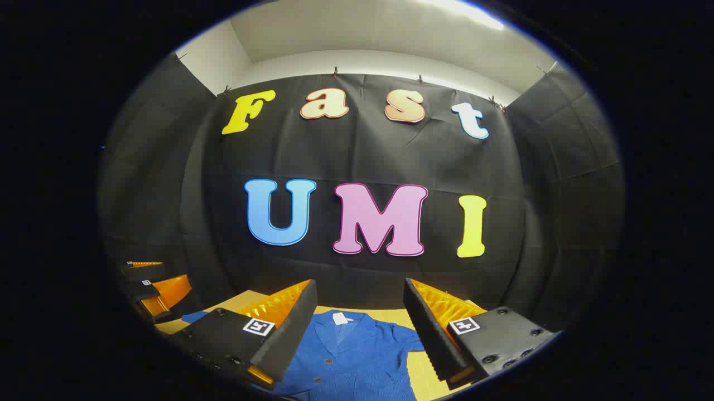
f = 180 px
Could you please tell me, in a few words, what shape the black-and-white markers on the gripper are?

They are roughly square.

Depth difference? pixel column 386, row 78 vs. the white tag seen at column 339, row 318. Use cm. Leave out the unit.

20.6

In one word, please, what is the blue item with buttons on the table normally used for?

Wearing

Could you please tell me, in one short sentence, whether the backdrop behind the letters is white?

No, the backdrop is black.

the depth at pixel column 322, row 132, in cm? Leave out the unit.

71.2

Check whether the distance from the camera to pixel column 392, row 170 exceeds 40 cm.

yes

Where along the depth axis is pixel column 269, row 216, counting from the camera, in cm? Leave out the unit.

68.2

